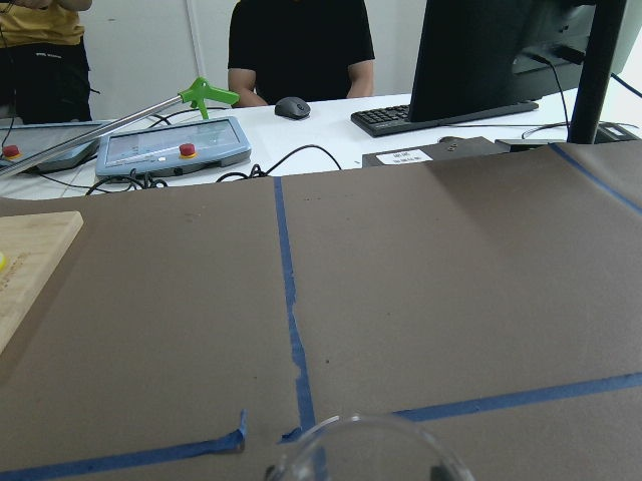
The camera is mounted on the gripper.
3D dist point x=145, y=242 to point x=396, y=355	30.4 cm.
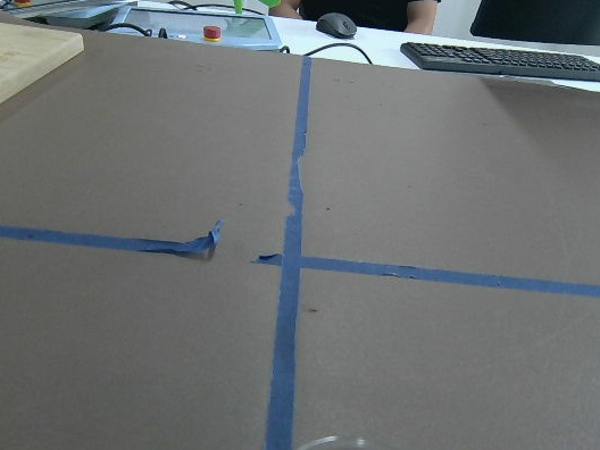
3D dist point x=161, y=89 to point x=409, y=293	31.8 cm.
